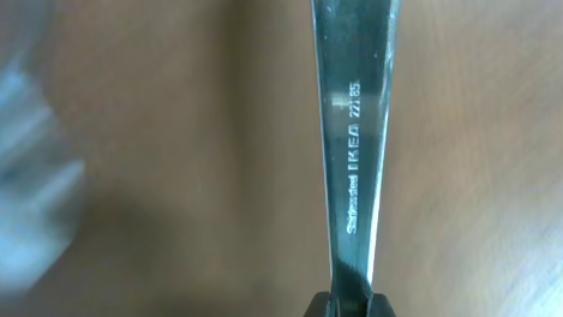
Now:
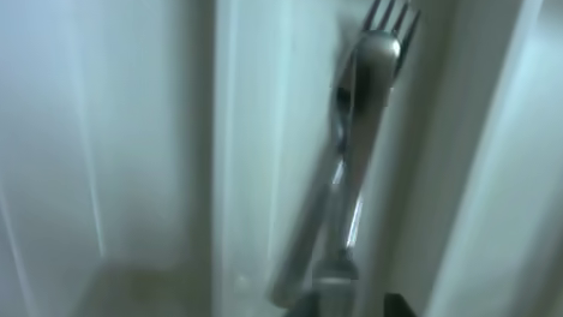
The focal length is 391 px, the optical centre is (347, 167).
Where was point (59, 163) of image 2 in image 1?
out of view
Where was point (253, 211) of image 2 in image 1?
out of view
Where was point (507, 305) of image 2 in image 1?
out of view
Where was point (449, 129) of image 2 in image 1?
out of view
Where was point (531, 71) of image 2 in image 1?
out of view
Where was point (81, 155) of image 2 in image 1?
out of view
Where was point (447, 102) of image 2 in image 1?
out of view
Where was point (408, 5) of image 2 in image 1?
out of view
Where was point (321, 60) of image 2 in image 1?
out of view
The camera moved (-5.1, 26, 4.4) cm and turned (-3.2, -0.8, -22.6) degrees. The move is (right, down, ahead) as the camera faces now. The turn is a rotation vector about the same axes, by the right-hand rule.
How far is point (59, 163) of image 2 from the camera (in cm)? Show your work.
Match in image 1: out of view, so can't triangulate
Depth by eye ≈ 19.8 cm
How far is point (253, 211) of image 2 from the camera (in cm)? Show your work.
Match in image 1: out of view, so can't triangulate
Depth by eye ≈ 21.6 cm
